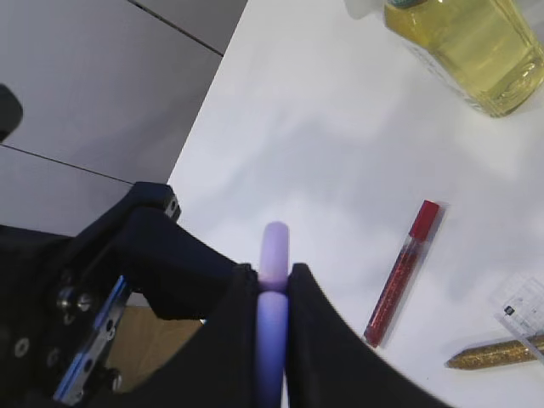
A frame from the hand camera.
- depth of the spot at [460, 265]: 331 millimetres
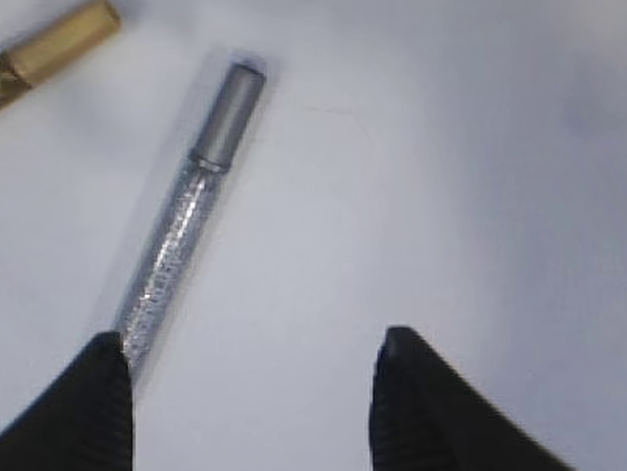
- depth of the spot at [595, 19]: 236 millimetres
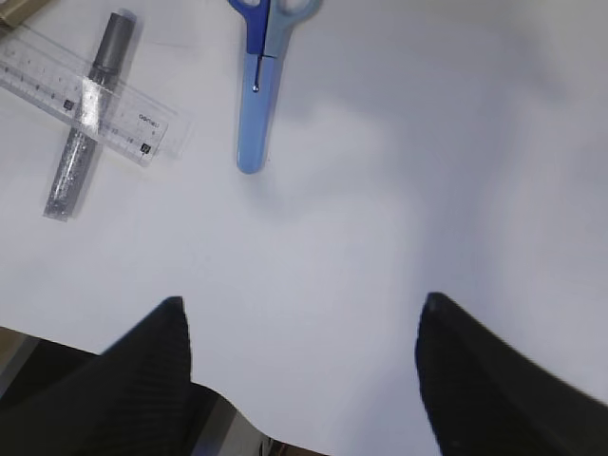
- depth of the spot at [265, 119]: 277 millimetres
